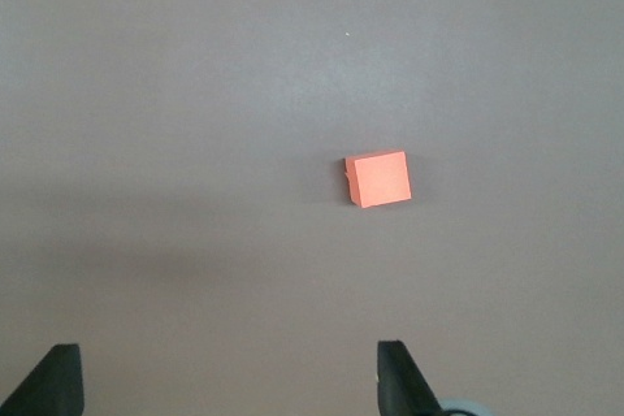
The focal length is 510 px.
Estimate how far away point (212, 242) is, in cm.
66.6
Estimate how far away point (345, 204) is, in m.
0.666
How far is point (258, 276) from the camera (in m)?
0.672
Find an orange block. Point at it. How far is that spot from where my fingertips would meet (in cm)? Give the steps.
Where the fingertips would meet: pixel (231, 348), depth ≈ 16.4 cm
Orange block: pixel (378, 176), depth ≈ 60.4 cm
Forward = object depth − fingertip depth = 60.4 − 16.4 = 44.0 cm
Right of the fingertips ≈ 14.8 cm
Down from the fingertips ≈ -4.7 cm
Distance = √(forward² + right² + down²) = √(44.0² + 14.8² + (-4.7)²) = 46.7 cm
